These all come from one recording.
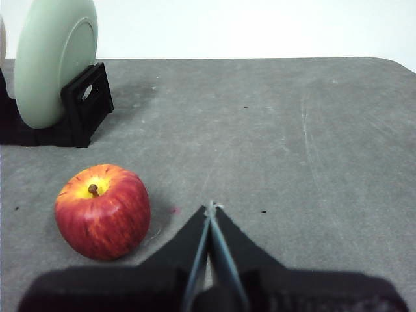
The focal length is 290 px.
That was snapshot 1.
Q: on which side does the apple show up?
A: left
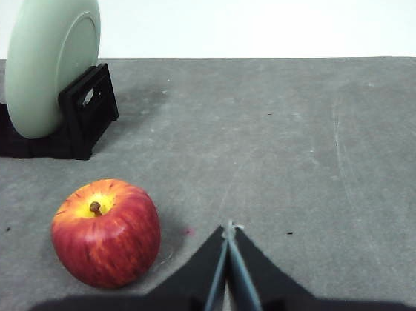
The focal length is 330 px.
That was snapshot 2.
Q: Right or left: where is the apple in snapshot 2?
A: left
